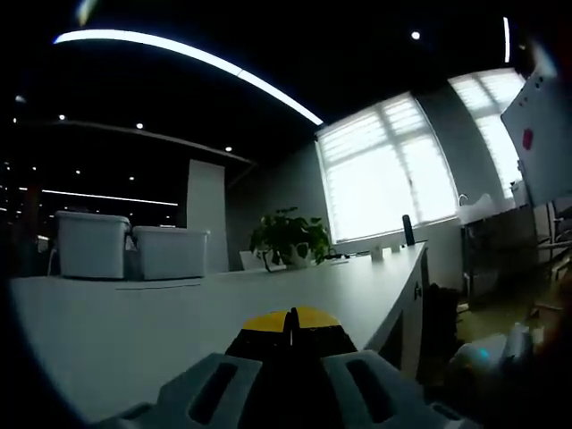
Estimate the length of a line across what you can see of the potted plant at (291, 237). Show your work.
Physical size ≈ 38.6 cm
Opposite edges: (250, 245), (326, 232)
Apparent size = √((326 − 250)² + (245 − 232)²) = 77 px
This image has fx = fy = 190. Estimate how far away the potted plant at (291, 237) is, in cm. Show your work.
Depth = focal length × physical size / apparent size = 190 × 38.6 / 77 = 95.2 cm
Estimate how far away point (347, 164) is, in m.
2.38
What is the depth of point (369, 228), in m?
2.10
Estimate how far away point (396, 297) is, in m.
0.19
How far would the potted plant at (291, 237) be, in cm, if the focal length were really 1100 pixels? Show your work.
Depth = focal length × physical size / apparent size = 1100 × 38.6 / 77 = 551.4 cm
